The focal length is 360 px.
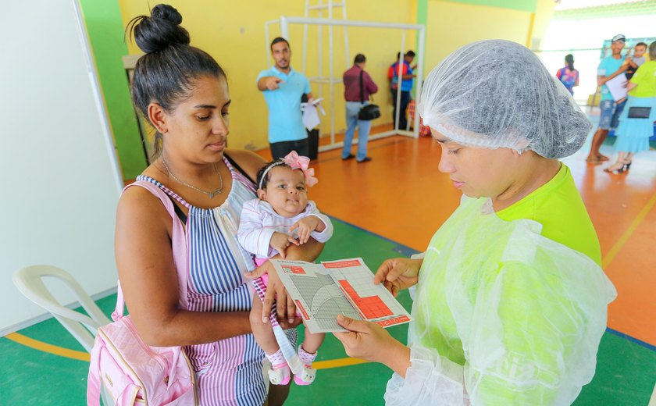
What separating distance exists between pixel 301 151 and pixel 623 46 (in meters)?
5.66

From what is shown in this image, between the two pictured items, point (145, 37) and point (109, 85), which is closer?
point (145, 37)

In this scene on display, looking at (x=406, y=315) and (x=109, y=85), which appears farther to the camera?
(x=109, y=85)

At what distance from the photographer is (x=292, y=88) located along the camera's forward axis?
5137 mm

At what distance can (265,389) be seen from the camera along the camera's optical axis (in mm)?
1449

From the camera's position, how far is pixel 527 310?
29.6 inches

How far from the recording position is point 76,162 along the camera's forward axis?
270cm

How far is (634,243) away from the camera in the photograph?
3734 millimetres

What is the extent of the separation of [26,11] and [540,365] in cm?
318

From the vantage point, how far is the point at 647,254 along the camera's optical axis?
354cm

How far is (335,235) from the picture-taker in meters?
4.04

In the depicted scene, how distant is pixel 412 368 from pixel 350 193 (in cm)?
439

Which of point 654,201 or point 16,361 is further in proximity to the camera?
point 654,201

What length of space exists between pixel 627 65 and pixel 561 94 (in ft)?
21.8

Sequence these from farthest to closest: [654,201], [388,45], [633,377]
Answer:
[388,45] → [654,201] → [633,377]

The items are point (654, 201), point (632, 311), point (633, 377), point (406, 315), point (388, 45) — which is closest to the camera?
point (406, 315)

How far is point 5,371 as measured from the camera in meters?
2.38

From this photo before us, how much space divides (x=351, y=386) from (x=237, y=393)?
43.8 inches

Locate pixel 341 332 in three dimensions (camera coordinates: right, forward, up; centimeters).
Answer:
(4, 101, -36)

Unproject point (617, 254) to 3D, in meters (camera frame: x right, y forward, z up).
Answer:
(2.82, 3.55, -0.50)

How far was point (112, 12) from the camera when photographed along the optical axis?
5258mm

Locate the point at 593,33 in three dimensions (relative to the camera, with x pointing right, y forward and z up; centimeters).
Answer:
(1017, 1398, 648)

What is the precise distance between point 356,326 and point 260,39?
284 inches
